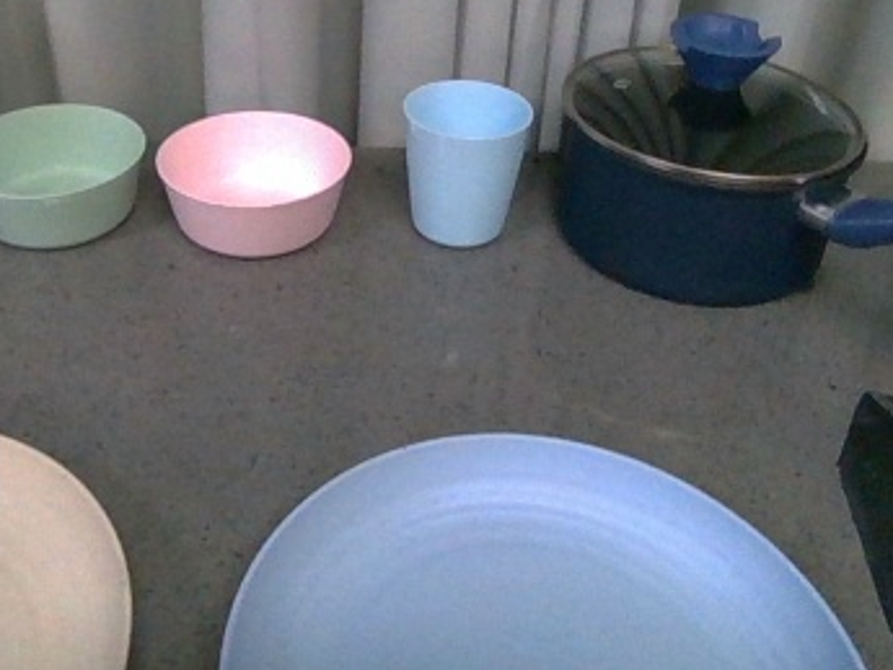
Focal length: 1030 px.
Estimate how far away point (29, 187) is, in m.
0.672
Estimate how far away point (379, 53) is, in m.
0.701
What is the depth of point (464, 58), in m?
0.694
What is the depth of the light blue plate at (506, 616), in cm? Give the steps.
Physical size ≈ 21.9 cm
Opposite edges: (231, 616), (834, 616)
Size in the image = 834 - 231 = 603 px
Distance = focal length · physical size / size in the image = 1030 · 21.9 / 603 = 37.4 cm
